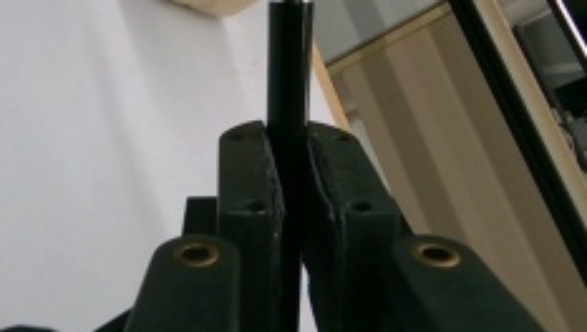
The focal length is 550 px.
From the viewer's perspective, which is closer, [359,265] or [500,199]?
[359,265]

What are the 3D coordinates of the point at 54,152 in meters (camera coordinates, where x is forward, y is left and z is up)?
(0.179, 0.082, 0.005)

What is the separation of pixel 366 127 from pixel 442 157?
0.706 ft

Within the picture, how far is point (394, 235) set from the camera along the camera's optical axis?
0.224 feet

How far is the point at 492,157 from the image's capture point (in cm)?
137.2

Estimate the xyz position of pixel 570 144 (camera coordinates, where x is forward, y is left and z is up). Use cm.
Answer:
(140.3, -67.0, 5.5)

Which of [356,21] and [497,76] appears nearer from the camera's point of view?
[497,76]

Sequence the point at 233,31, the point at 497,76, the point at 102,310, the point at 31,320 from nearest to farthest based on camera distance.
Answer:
the point at 31,320, the point at 102,310, the point at 233,31, the point at 497,76

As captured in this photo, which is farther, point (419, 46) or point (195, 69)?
point (419, 46)

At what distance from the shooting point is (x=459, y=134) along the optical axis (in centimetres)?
140.6

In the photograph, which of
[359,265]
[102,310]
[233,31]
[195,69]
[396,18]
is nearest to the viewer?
[359,265]

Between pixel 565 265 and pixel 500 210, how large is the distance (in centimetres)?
17.8

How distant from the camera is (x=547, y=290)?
1.32 meters

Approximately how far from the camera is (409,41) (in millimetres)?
1447

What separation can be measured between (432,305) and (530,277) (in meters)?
1.41

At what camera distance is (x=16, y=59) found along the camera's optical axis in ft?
0.59

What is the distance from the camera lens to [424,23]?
4.663ft

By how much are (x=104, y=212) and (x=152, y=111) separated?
62 mm

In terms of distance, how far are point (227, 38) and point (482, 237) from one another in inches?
47.01

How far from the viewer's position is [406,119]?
1.47 m

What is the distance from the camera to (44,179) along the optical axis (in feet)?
0.56

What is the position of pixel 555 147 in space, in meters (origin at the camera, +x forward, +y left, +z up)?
(1.227, -0.555, 0.043)

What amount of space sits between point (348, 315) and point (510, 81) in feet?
3.51
